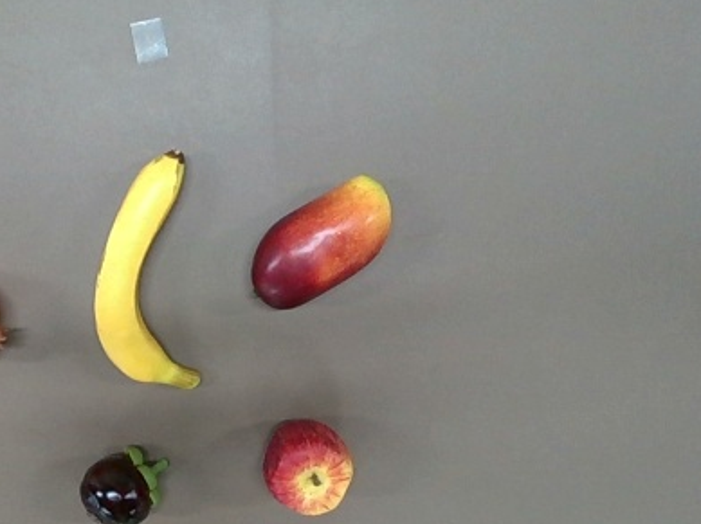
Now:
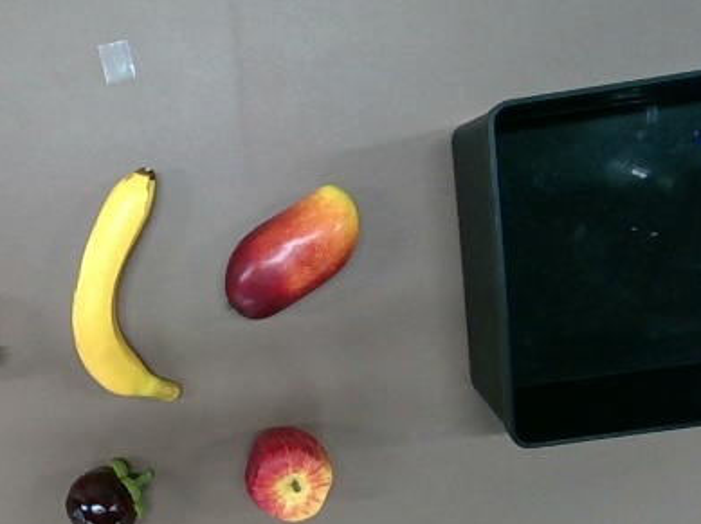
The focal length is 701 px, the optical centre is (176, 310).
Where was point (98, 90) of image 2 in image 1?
[128, 70]
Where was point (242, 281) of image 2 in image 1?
[269, 270]
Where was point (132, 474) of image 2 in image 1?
[148, 462]
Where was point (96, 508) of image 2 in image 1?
[111, 495]
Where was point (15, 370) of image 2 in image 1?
[33, 352]
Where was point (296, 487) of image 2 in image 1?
[316, 480]
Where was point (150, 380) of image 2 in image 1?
[170, 367]
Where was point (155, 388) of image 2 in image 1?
[175, 375]
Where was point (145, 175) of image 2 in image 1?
[174, 158]
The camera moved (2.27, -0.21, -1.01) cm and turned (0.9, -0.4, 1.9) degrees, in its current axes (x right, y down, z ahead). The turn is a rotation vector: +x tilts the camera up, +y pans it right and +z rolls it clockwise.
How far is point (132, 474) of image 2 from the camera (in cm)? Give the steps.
In image 1: (148, 462)
Lens distortion: small
With the camera's turn undone = (148, 462) rotated by (-0.9, 0.4, -1.9) degrees = (158, 474)
Disparity in x = 158 - 132 = 26 px
Pixels from centre = 158 - 176 = -18 px
Depth = (focal length × move right - pixels from centre × move ahead) / disparity = (701 × 2.27 - (-18) × (-1.01)) / 26 = (1591.27 - 18.18) / 26 = 1573.09 / 26 = 60.5 cm
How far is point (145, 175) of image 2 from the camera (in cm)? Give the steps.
In image 1: (174, 158)
Lens distortion: small
With the camera's turn undone = (174, 158) rotated by (-0.9, 0.4, -1.9) degrees = (174, 170)
Disparity in x = 174 - 145 = 29 px
Pixels from centre = 174 - 176 = -2 px
Depth = (focal length × move right - pixels from centre × move ahead) / disparity = (701 × 2.27 - (-2) × (-1.01)) / 29 = (1591.27 - 2.02) / 29 = 1589.25 / 29 = 54.8 cm
